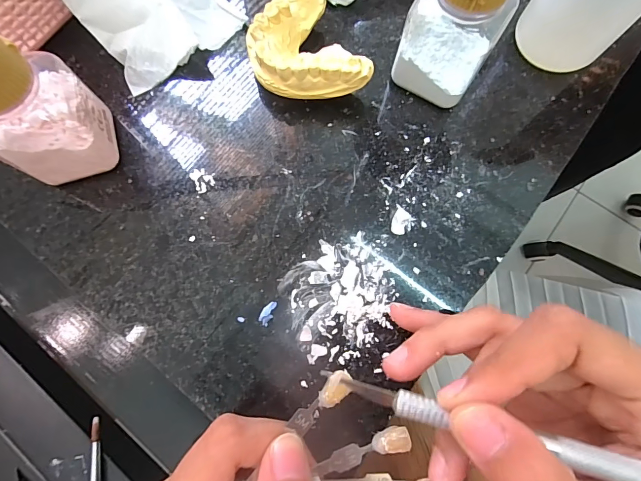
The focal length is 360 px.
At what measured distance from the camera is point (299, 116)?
0.650 feet

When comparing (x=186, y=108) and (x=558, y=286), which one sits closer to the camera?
(x=186, y=108)

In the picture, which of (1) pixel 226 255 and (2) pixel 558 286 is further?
(2) pixel 558 286

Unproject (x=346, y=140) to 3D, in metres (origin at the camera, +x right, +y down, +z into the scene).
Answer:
(0.014, -0.055, 0.194)

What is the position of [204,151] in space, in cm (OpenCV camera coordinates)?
(-6.3, -4.9, 19.2)

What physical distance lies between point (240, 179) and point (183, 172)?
3.1 centimetres

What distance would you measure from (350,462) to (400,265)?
0.281 feet

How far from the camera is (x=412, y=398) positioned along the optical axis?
4.93 inches

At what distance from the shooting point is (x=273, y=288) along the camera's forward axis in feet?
0.58

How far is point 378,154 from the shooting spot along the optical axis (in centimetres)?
19.3

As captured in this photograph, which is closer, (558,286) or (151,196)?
(151,196)

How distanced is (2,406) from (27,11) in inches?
9.33

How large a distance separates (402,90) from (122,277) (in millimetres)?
179

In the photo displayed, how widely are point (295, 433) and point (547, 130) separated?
19.5cm

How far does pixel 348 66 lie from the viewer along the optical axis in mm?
175

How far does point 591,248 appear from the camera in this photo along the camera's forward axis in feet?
3.76

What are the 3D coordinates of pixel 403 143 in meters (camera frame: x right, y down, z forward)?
(0.045, -0.053, 0.194)

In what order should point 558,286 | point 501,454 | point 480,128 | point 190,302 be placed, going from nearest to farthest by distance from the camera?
point 501,454
point 190,302
point 480,128
point 558,286

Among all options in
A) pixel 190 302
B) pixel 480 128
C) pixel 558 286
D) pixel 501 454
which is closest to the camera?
pixel 501 454

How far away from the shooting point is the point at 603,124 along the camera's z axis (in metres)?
0.76

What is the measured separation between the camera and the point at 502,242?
0.600ft

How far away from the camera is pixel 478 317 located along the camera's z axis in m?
0.14

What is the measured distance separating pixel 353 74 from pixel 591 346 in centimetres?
14.6
